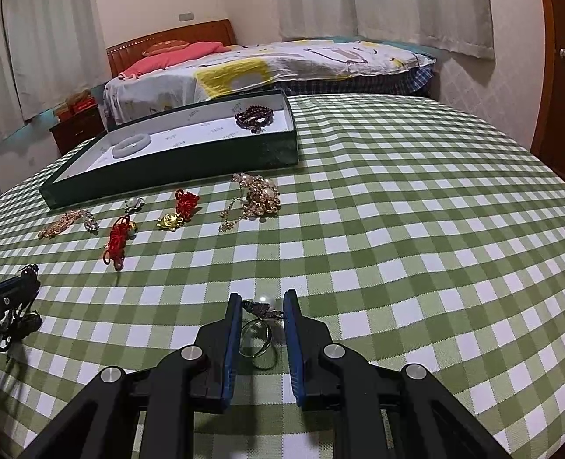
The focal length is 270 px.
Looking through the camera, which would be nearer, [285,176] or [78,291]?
[78,291]

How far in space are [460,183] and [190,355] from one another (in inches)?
9.97

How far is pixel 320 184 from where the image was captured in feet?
0.734

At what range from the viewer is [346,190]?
21.3 centimetres

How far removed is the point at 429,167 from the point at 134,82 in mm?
1351

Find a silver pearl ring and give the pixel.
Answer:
(257, 331)

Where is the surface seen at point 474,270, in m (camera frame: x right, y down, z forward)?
(0.121, 0.025, 0.136)

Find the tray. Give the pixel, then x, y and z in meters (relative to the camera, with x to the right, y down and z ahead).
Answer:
(180, 169), at (-0.099, -0.059, 0.245)

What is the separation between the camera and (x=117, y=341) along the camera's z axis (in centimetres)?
12.2

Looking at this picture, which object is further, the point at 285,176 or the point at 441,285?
the point at 285,176

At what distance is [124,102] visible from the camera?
1.233 metres

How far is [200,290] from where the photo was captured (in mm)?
149

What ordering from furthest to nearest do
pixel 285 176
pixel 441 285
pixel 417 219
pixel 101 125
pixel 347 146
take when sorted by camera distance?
pixel 101 125
pixel 347 146
pixel 285 176
pixel 417 219
pixel 441 285

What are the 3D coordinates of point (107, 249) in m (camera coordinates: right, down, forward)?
(-0.139, 0.016, 0.181)

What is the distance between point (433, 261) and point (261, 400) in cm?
12.5

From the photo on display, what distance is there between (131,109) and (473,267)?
1.547 meters

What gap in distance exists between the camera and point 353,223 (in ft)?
0.594

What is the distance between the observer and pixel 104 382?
0.168ft

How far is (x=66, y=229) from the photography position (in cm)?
21.9
